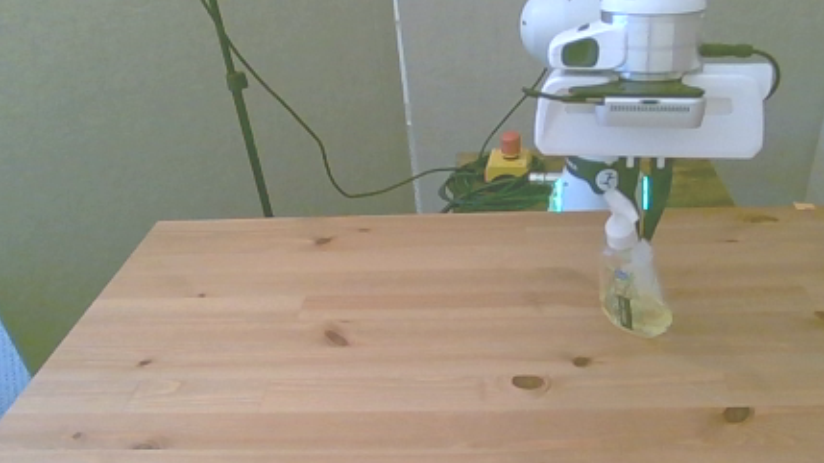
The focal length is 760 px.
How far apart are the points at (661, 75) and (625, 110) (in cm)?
4.5
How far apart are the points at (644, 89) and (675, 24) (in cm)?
5.8
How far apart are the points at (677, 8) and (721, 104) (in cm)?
9.5
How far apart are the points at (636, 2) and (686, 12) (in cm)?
4.0
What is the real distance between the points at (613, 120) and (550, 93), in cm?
6.0
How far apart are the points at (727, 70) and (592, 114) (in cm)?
11.7
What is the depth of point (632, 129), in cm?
66.3
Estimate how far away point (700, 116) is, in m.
0.649
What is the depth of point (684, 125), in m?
0.654
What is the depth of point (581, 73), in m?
0.643
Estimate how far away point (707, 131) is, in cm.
65.3
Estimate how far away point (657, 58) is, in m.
0.610
